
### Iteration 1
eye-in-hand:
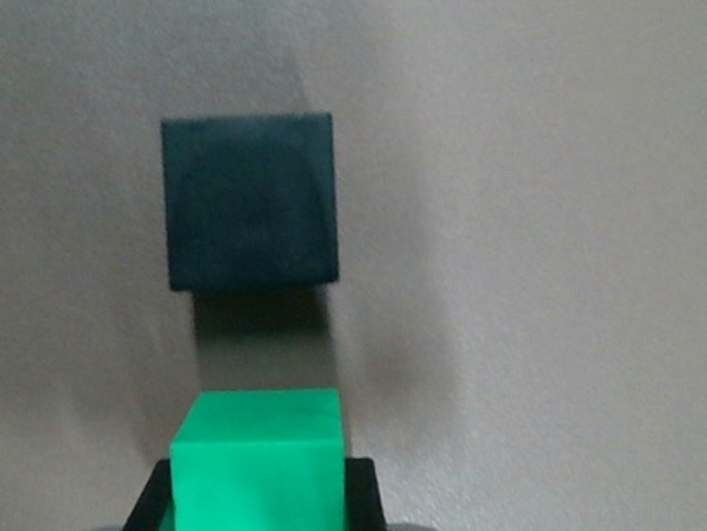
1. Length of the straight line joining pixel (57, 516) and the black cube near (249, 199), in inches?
4.0 in.
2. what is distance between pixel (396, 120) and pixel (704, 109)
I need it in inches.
3.2 in.

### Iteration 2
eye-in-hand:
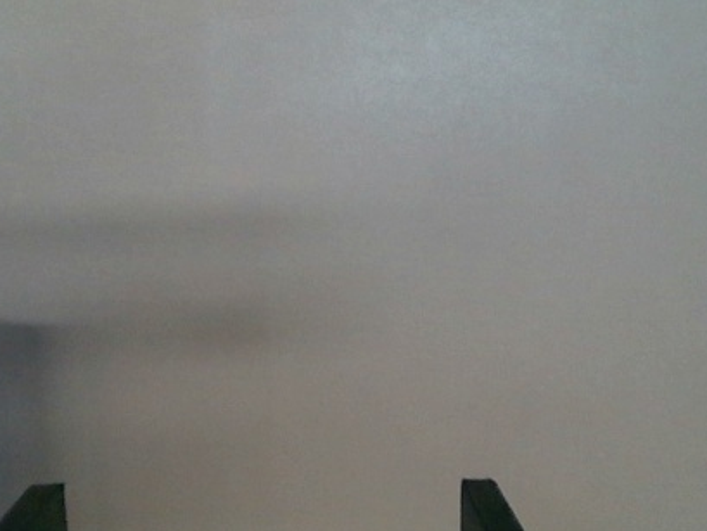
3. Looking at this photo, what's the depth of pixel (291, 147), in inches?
23.3 in.
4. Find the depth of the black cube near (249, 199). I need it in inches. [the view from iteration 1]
5.3 in.
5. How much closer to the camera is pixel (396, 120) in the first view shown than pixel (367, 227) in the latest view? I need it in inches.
17.2 in.
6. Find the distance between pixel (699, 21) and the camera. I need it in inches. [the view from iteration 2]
22.7 in.
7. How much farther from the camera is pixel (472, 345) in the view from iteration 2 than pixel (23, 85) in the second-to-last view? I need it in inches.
18.7 in.
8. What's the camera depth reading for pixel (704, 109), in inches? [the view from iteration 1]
7.1 in.
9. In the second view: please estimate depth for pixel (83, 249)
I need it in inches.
24.0 in.
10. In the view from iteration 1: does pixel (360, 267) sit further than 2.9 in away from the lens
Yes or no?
Yes.
